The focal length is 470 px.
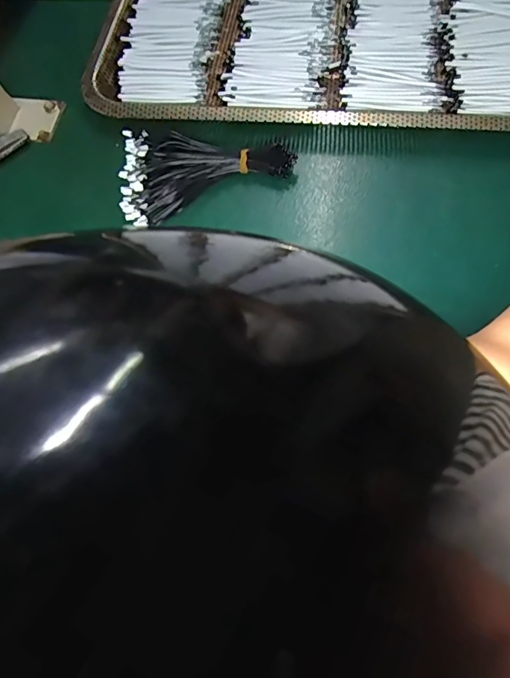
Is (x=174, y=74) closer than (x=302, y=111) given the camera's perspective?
No

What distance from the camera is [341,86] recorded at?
1.105 ft

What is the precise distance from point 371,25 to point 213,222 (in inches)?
8.50

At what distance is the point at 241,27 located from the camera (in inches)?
14.73

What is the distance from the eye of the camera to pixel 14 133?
37.3 centimetres

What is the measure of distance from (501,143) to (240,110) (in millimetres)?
196

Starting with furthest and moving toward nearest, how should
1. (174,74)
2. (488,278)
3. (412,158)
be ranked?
1. (174,74)
2. (412,158)
3. (488,278)

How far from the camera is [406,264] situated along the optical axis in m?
0.308

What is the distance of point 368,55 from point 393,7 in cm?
6.5

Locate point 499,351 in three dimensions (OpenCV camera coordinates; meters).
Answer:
(0.097, 0.005, 0.181)

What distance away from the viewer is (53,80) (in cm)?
39.5

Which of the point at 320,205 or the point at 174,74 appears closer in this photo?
the point at 320,205

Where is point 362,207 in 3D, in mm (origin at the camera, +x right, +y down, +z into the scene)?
(76, -94, 320)

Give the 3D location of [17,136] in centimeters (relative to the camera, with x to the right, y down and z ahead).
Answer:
(-18.7, -16.1, 37.3)

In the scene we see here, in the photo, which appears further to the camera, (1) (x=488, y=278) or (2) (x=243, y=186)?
(2) (x=243, y=186)

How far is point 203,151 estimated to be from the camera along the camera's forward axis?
340 millimetres

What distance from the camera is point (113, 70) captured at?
0.371 metres

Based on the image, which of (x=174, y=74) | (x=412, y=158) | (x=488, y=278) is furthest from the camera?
(x=174, y=74)

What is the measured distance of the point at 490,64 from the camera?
32.3cm

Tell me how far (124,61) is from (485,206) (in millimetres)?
311

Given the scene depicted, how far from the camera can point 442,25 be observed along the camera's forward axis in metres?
0.341

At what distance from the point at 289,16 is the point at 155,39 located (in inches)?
4.54

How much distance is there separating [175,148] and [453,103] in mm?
214
